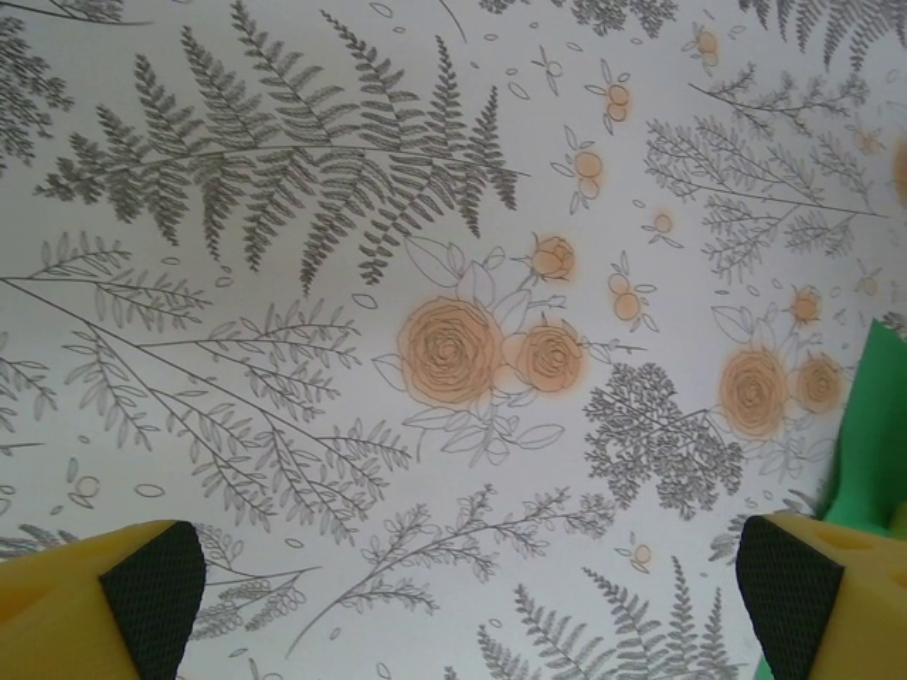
gripper advance to level with the green paper at 868,454 - 0.151 m
the green paper at 868,454 left/right of gripper - Right
